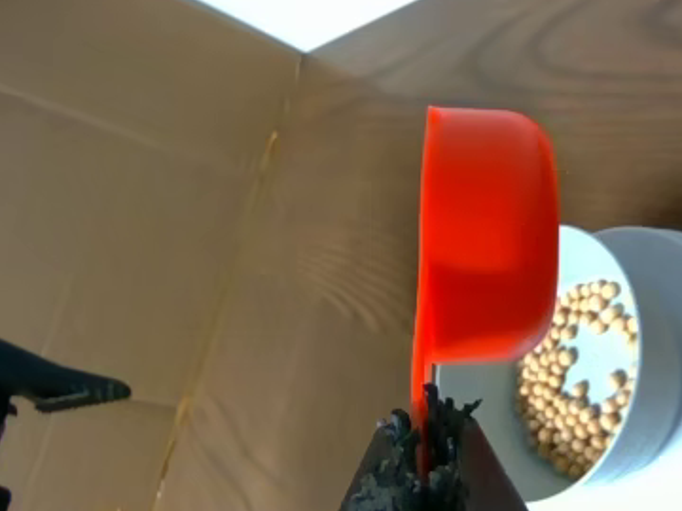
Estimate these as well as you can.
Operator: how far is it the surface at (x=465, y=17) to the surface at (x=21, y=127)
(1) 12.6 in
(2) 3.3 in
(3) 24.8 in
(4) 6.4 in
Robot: 3
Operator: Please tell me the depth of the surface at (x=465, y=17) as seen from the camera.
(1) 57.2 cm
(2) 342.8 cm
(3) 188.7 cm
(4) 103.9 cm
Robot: 1
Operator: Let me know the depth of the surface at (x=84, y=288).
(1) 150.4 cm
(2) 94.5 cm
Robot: 2
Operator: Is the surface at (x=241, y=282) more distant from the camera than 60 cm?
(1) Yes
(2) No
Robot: 1
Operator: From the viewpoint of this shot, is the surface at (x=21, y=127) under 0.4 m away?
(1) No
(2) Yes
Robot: 1
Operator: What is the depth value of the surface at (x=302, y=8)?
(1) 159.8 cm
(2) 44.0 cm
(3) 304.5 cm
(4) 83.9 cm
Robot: 4
